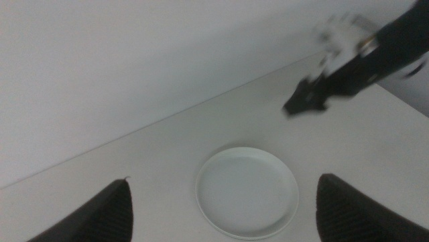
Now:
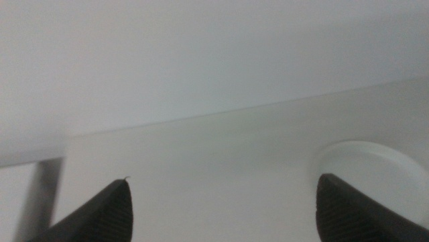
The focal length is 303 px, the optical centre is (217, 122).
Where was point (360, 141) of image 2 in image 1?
[231, 148]
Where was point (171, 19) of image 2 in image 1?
[3, 78]
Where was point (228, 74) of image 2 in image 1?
[92, 113]
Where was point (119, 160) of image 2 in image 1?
out of view
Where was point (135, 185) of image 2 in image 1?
out of view
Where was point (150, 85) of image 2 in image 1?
[3, 148]
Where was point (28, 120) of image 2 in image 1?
out of view
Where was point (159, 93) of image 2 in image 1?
[17, 152]
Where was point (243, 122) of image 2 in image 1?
[123, 155]
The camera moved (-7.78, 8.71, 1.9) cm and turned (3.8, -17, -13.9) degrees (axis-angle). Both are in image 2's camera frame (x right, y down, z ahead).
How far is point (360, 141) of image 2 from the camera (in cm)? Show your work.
In image 1: (231, 148)
Lens distortion: small
Corrected for the turn = (231, 148) rotated by (-3.8, 17, 13.9) degrees = (315, 185)
Parallax in x = 315 - 360 = -45 px
Pixels from centre = 315 - 217 = 98 px
Depth = (focal length × move right - pixels from centre × move ahead) / parallax = (303 × (-7.78) - 98 × 1.9) / (-45) = (-2357.34 - 186.2) / (-45) = -2543.54 / (-45) = 56.5 cm
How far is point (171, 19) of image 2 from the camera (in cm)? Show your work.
In image 1: (3, 78)
Lens distortion: small
Corrected for the turn = (3, 78) rotated by (-3.8, 17, 13.9) degrees = (129, 70)
Parallax in y = 70 - 19 = 51 px
Pixels from centre = 70 - 122 = -52 px
Depth = (focal length × move down - pixels from centre × move ahead) / parallax = (303 × 8.71 - (-52) × 1.9) / 51 = (2639.13 - (-98.8)) / 51 = 2737.93 / 51 = 53.7 cm
